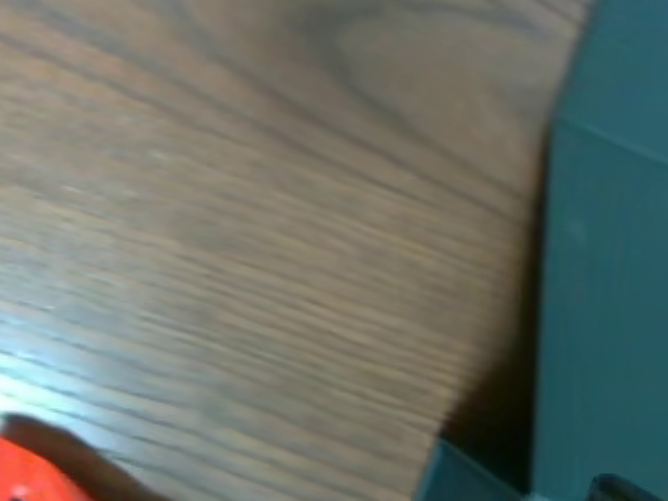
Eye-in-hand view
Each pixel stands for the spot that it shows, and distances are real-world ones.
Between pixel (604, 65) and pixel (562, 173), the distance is 63 mm.
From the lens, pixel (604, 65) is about 324 mm away.
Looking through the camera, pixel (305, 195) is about 292 mm away.
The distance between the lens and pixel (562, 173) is 304 mm.
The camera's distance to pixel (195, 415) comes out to 283 mm.
